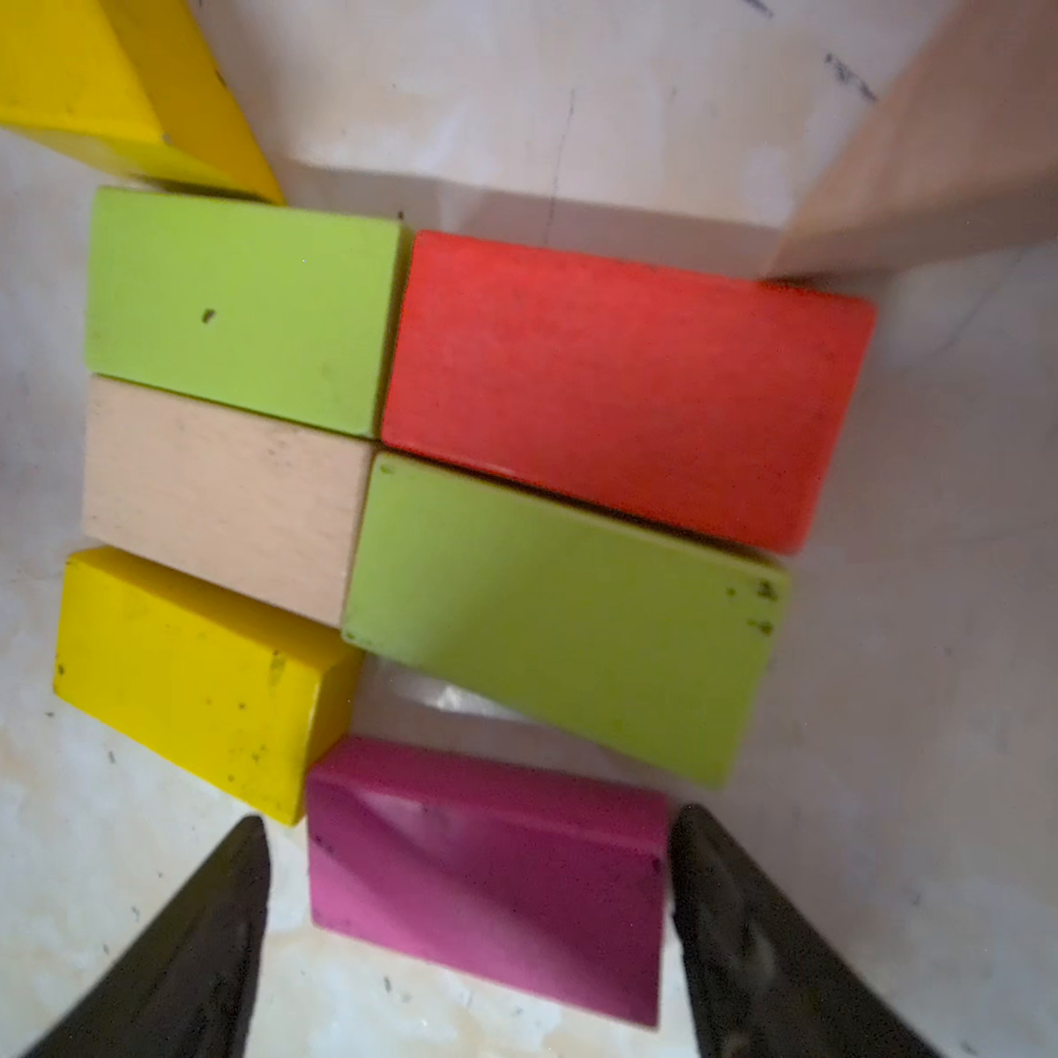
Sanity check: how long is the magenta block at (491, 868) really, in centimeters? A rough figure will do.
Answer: 6 cm
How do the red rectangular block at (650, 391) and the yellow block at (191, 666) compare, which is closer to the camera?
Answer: The red rectangular block
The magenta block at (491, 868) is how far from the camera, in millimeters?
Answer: 94 mm
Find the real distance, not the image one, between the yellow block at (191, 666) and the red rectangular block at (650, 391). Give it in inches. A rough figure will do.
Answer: 4 in
